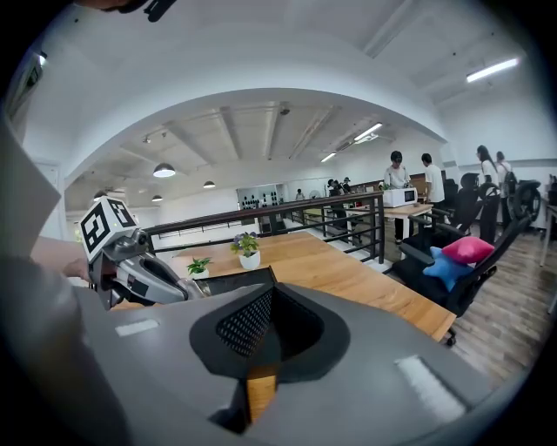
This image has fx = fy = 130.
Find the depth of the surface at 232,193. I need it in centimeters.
547.7 cm
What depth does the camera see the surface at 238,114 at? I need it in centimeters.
276.8 cm
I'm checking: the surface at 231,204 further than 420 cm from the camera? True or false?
true
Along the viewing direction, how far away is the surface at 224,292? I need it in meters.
0.285 m
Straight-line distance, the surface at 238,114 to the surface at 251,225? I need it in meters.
3.983 m
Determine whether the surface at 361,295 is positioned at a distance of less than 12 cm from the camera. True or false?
false
